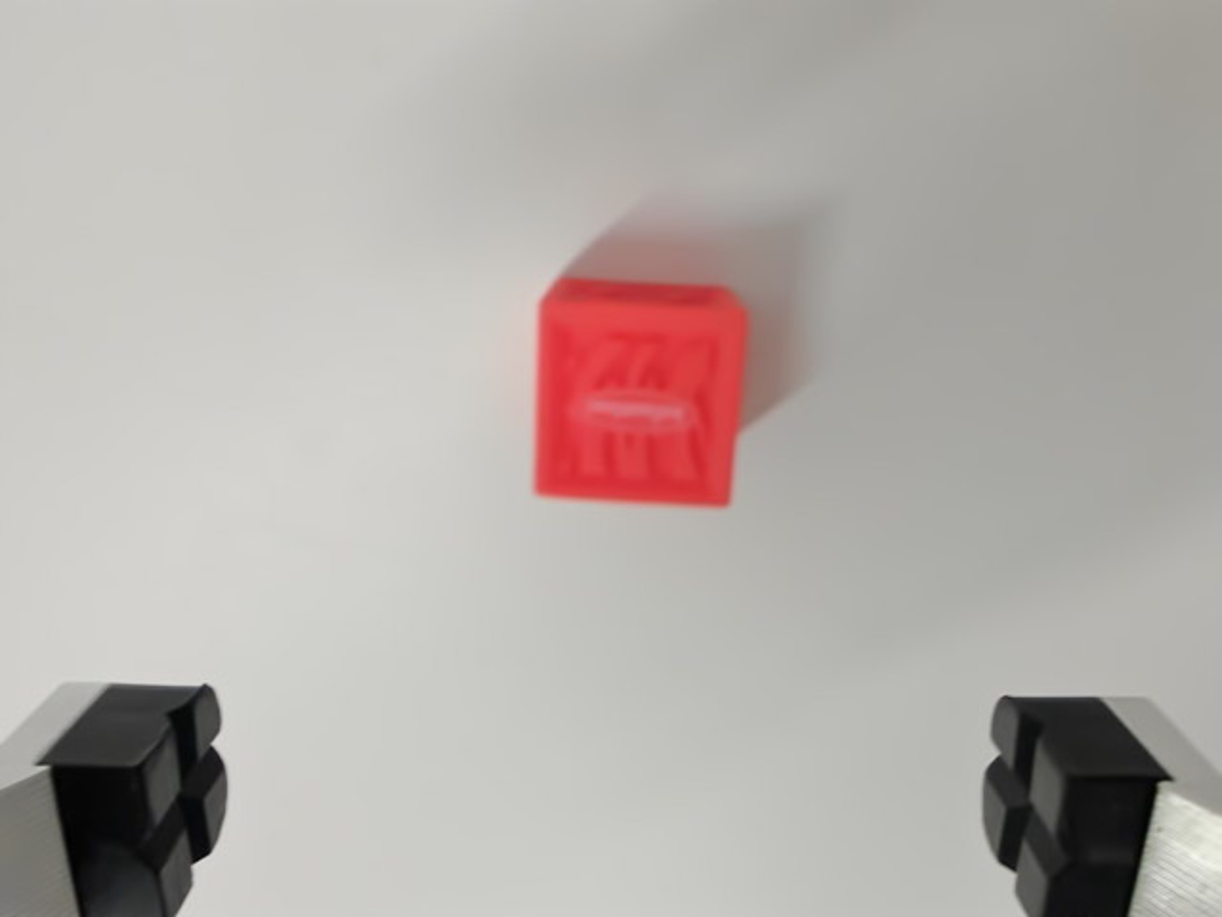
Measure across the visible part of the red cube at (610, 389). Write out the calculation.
True span ≈ 5.3 cm
Opposite edges: (538, 386), (739, 397)
Span in pixels = √((739 − 538)² + (397 − 386)²) = 201 px
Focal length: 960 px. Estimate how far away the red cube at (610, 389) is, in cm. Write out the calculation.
Depth = focal length × true span ÷ span in pixels = 960 × 5.3 ÷ 201 = 25.3 cm
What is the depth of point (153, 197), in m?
0.285
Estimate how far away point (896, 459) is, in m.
0.309
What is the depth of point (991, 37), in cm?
27.2
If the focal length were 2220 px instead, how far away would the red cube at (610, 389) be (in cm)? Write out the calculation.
Depth = focal length × true span ÷ span in pixels = 2220 × 5.3 ÷ 201 = 58.5 cm
